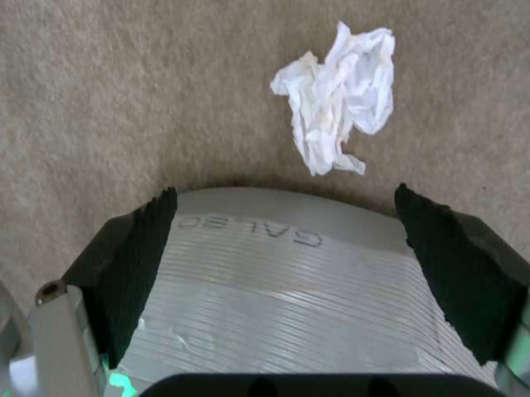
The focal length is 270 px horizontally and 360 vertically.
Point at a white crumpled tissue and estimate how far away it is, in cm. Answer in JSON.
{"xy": [337, 121], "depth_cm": 21.4}
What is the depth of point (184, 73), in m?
0.253
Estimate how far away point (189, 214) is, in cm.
23.9
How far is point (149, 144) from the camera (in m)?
0.304
